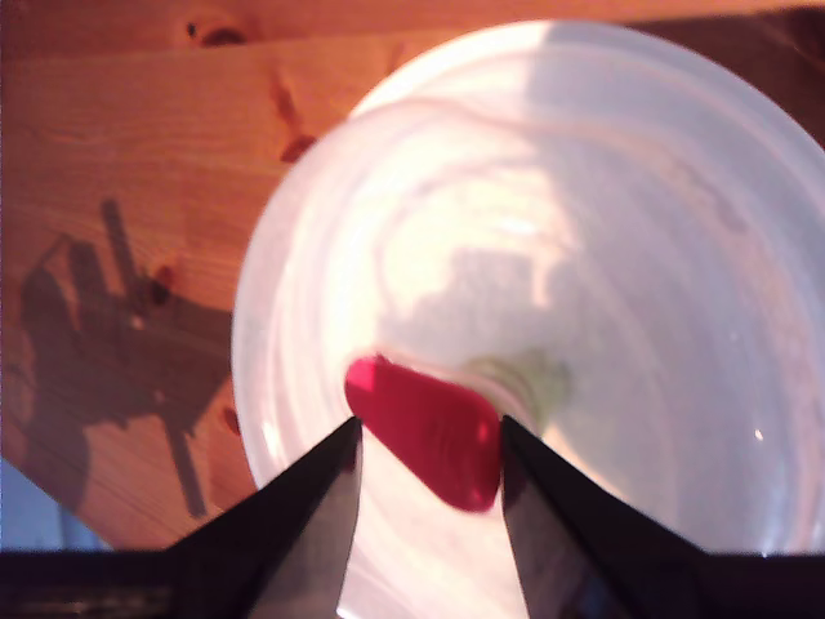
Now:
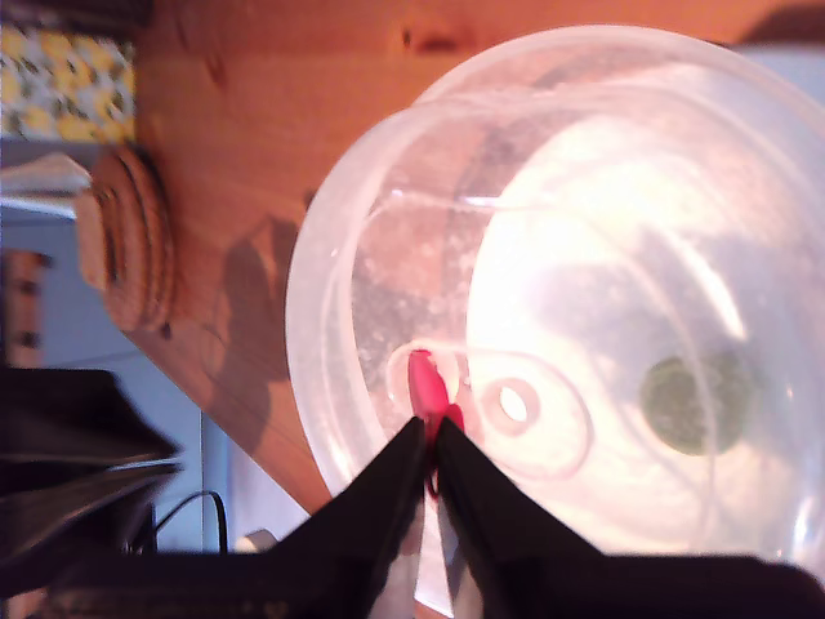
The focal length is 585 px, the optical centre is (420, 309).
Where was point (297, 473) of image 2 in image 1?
[126, 528]
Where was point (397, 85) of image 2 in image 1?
[188, 84]
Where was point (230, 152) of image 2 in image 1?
[16, 169]
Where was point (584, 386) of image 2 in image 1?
hidden
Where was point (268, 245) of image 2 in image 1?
[66, 271]
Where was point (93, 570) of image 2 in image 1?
on the gripper
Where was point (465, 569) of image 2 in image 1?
on the gripper
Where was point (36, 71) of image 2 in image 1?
out of view
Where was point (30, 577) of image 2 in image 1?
out of view
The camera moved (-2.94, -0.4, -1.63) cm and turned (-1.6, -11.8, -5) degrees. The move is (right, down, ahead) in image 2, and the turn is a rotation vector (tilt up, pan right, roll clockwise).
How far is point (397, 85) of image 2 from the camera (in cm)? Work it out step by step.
Same point in image 1: (188, 84)
Lens distortion: small
Without the rotation = (188, 84) rotated by (1.6, 11.8, 5) degrees = (337, 64)
Parallax in x = 337 - 397 = -60 px
Pixels from centre = 337 - 420 = -83 px
Depth = (focal length × move right - pixels from centre × move ahead) / parallax = (585 × (-2.94) - (-83) × (-1.63)) / (-60) = (-1719.9 - 135.29) / (-60) = -1855.19 / (-60) = 30.9 cm
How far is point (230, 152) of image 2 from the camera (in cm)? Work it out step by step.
Same point in image 1: (16, 169)
Lens distortion: small
Without the rotation = (16, 169) rotated by (1.6, 11.8, 5) degrees = (184, 141)
Parallax in x = 184 - 230 = -46 px
Pixels from centre = 184 - 420 = -236 px
Depth = (focal length × move right - pixels from centre × move ahead) / parallax = (585 × (-2.94) - (-236) × (-1.63)) / (-46) = (-1719.9 - 384.68) / (-46) = -2104.58 / (-46) = 45.8 cm
